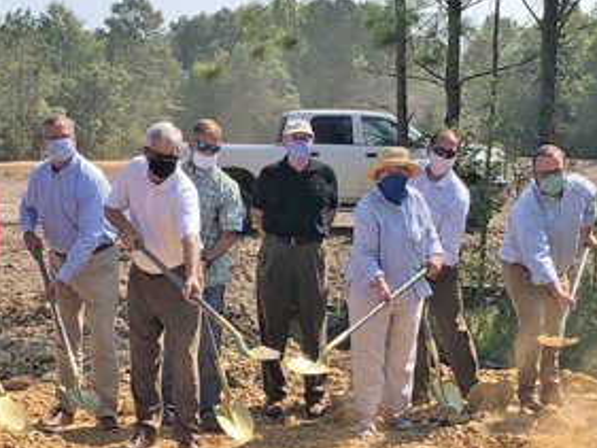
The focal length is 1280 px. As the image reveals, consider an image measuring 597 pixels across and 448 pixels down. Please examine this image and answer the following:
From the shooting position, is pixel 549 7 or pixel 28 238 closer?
pixel 28 238

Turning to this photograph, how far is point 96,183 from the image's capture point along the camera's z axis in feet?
22.8

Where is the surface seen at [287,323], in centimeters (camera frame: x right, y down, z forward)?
(-7, 62, 793)

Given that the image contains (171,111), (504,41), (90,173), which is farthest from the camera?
(171,111)

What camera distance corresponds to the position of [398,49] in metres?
12.1

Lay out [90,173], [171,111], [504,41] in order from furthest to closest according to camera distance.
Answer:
[171,111]
[504,41]
[90,173]

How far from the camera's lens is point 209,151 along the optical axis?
286 inches

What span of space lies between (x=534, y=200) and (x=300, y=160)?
138 cm

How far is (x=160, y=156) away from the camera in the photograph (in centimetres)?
641

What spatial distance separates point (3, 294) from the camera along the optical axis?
40.5 ft

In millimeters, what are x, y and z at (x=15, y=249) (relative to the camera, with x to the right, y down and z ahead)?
(-3544, 316, 15963)

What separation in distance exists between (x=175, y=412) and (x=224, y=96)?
53.6 meters

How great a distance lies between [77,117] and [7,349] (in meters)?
44.0

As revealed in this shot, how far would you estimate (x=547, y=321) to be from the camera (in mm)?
7665

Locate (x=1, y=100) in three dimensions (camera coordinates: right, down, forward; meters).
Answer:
(-11.37, -4.71, 48.96)

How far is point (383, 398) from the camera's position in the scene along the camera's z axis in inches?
295

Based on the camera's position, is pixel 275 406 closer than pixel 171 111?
Yes

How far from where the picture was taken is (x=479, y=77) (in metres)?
11.6

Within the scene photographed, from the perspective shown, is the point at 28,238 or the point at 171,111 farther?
the point at 171,111

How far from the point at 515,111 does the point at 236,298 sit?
3099mm

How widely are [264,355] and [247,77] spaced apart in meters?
52.1

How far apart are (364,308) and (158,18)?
59409 millimetres

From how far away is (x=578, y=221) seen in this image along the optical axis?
7.67 m
